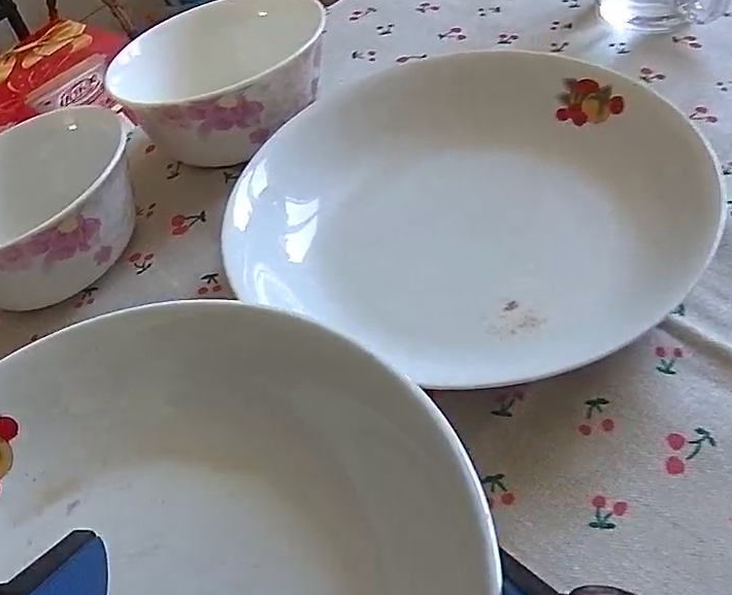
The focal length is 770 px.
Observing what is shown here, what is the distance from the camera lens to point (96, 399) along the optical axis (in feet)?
0.574

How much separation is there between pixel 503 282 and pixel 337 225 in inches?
2.98

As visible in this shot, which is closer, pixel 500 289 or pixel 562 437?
pixel 562 437

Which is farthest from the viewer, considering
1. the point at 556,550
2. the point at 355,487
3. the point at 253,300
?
the point at 253,300

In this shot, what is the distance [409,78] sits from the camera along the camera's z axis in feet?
1.080

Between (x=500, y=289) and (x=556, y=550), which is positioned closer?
(x=556, y=550)

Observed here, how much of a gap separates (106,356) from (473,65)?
0.221m

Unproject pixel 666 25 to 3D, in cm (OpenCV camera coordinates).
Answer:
(16.5, -14.9, 37.7)

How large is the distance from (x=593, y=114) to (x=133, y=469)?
23.2 cm

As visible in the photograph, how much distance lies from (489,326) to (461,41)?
210mm

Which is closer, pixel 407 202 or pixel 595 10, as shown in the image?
pixel 407 202

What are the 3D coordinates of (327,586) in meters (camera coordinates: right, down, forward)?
(-0.007, 0.056, 0.142)

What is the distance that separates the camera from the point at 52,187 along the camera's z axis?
352 millimetres

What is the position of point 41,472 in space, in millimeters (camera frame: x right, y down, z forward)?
(-79, 42, 173)

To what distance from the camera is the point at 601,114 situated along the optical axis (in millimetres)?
302

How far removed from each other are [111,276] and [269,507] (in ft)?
0.674

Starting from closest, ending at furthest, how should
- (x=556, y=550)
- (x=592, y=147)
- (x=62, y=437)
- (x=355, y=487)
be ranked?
1. (x=355, y=487)
2. (x=62, y=437)
3. (x=556, y=550)
4. (x=592, y=147)

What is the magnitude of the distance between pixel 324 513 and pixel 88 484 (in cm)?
6.2

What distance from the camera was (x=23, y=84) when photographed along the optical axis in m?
0.587

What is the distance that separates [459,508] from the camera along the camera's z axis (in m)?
0.126

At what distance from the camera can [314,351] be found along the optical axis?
0.158m

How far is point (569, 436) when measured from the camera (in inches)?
8.91

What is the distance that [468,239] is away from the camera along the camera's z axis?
297mm
